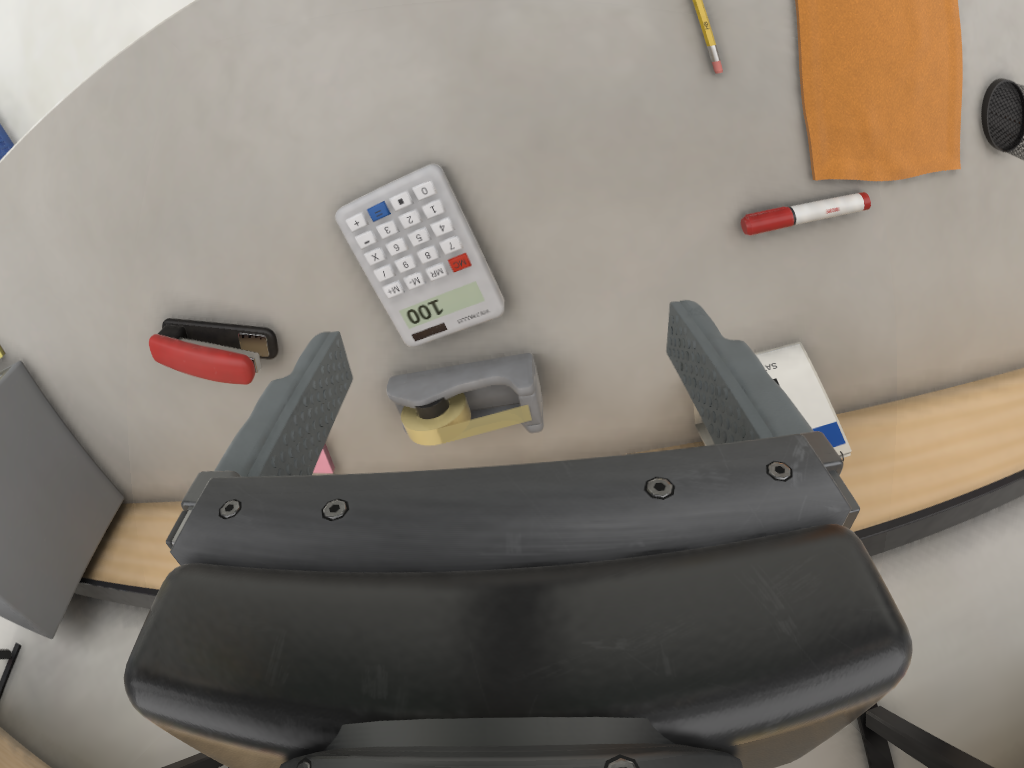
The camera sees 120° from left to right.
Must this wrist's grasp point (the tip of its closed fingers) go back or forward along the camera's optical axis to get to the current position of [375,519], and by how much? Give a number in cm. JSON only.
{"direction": "back", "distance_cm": 9.3}

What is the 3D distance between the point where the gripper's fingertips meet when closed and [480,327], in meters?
0.299

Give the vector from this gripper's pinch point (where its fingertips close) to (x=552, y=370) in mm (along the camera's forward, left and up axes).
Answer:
(326, -43, -1)

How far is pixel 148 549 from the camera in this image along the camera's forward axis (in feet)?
1.898

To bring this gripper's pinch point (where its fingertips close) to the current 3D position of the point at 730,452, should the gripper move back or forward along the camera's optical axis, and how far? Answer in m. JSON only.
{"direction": "back", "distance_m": 0.088}

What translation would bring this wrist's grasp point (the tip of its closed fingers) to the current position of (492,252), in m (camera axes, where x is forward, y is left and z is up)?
(0.249, 0.014, 0.098)

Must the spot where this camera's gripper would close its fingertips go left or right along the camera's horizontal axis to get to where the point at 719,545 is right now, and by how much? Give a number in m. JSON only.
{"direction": "right", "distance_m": 0.031}

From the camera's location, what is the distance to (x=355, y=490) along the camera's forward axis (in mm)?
76

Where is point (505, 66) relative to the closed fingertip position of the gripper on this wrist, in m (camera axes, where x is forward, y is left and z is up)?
(0.151, 0.003, 0.223)

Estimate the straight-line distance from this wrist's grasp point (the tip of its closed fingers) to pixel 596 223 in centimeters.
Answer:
27.0

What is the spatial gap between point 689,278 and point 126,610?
91.7 cm

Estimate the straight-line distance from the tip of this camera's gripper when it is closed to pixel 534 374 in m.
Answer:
0.292

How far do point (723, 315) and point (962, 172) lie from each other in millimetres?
328

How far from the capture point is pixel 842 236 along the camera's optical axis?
38.4 cm

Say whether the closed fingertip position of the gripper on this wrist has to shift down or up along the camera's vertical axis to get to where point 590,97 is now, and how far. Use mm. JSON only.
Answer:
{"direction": "up", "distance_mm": 204}

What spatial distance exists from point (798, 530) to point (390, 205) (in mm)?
379

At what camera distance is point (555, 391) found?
505 mm

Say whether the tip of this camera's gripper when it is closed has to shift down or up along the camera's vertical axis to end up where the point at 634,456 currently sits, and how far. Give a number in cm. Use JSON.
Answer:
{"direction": "down", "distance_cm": 2.6}

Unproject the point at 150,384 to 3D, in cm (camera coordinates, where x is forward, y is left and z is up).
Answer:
(50.7, 46.0, -0.1)

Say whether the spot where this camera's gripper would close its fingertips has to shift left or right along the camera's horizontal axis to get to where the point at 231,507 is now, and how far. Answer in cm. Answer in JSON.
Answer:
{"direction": "left", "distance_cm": 4.6}
